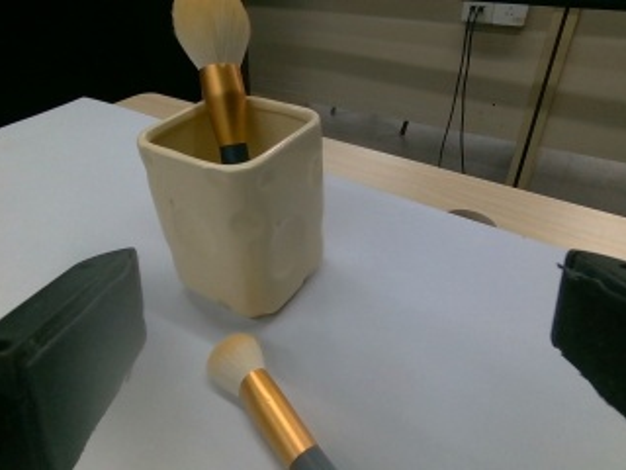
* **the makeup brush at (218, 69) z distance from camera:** 23.8 cm
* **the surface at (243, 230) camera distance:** 21.4 cm
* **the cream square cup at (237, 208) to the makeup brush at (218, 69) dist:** 8.9 cm
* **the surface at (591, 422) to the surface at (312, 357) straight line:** 14.1 cm
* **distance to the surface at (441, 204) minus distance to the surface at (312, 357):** 15.2 cm
